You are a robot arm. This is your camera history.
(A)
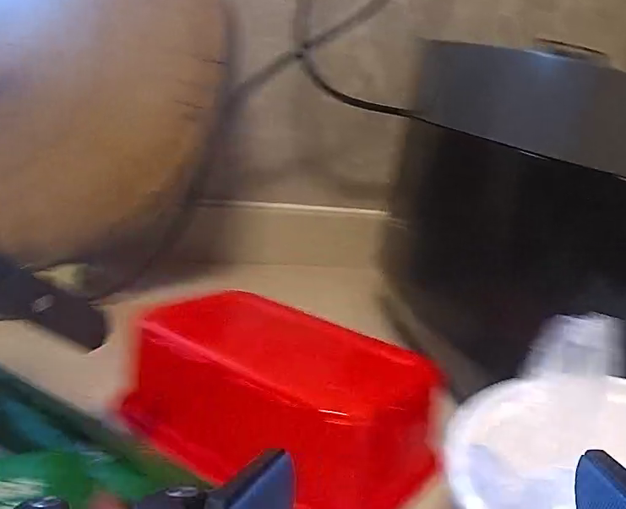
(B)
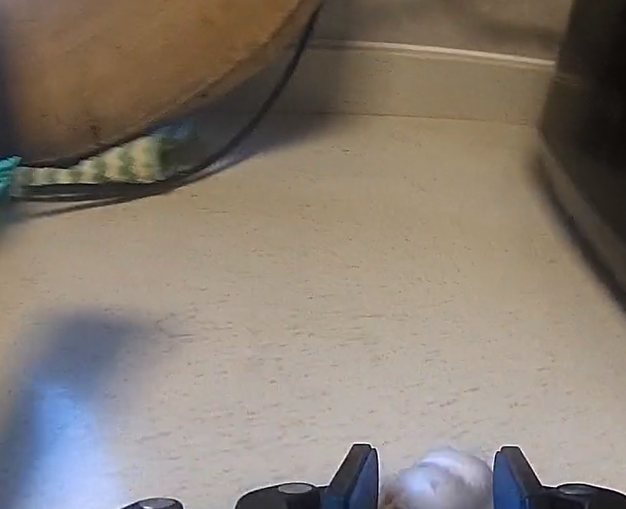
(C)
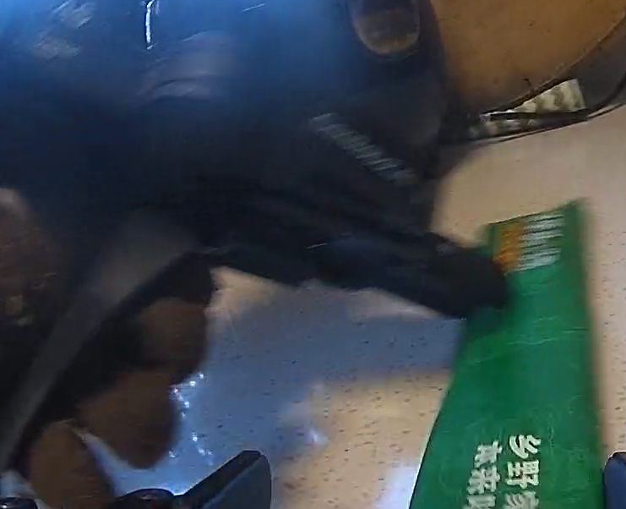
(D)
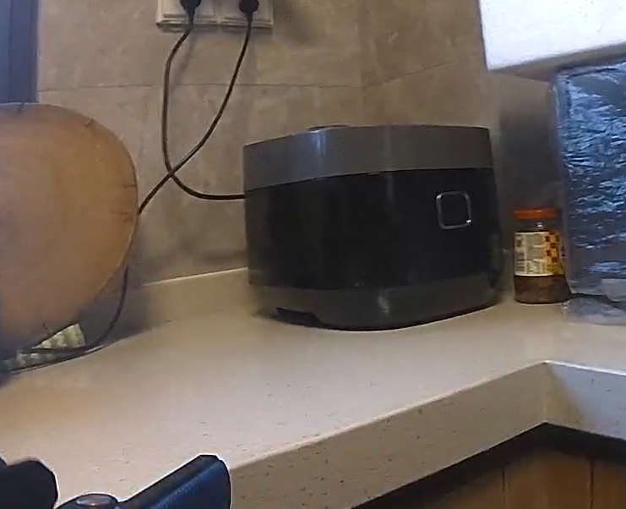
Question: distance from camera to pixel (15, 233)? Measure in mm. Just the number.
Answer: 721

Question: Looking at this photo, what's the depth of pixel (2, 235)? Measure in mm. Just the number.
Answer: 717

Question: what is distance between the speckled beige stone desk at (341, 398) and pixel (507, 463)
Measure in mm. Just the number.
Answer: 145

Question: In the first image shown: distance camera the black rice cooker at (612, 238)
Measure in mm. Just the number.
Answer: 290

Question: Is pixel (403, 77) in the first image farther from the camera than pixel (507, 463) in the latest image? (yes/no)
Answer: Yes.

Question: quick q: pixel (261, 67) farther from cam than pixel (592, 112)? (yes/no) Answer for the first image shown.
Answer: Yes.

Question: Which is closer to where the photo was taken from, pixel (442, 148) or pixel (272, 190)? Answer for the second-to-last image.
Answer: pixel (272, 190)

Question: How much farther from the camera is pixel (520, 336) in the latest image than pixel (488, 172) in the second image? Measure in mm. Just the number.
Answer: 135

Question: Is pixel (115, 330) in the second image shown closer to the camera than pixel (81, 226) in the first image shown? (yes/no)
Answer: Yes.

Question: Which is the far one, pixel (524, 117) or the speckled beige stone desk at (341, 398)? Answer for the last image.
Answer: pixel (524, 117)

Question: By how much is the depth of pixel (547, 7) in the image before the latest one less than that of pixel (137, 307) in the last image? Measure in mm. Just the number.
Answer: 409

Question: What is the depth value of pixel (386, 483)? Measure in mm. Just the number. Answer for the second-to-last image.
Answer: 195

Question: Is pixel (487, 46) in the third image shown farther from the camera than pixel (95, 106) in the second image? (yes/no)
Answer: Yes.

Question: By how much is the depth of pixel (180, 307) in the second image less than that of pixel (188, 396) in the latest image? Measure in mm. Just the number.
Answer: 201

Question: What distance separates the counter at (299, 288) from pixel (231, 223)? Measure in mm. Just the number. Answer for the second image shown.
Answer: 71

